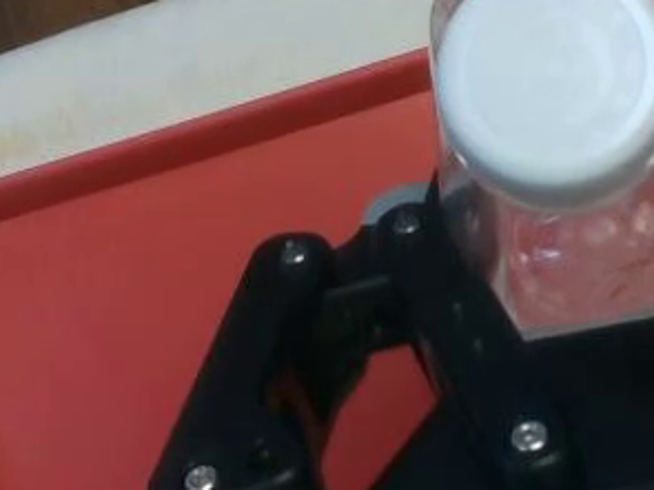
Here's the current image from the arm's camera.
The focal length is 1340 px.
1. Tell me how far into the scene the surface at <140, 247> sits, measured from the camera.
43.0 cm.
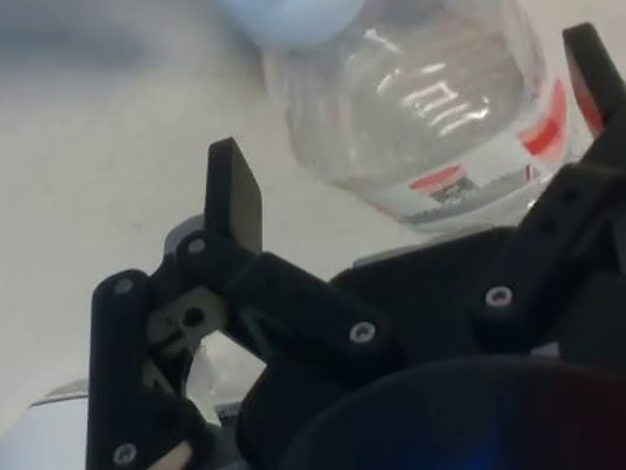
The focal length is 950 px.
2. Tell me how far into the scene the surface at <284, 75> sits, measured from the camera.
22.0 cm.
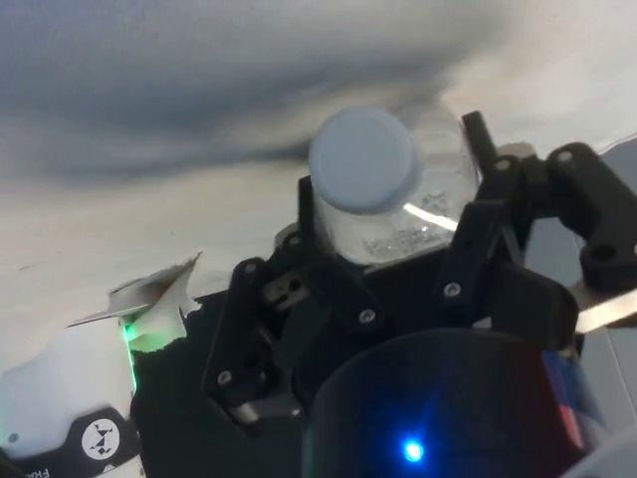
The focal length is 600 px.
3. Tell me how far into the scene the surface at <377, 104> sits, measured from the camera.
23.0 cm.
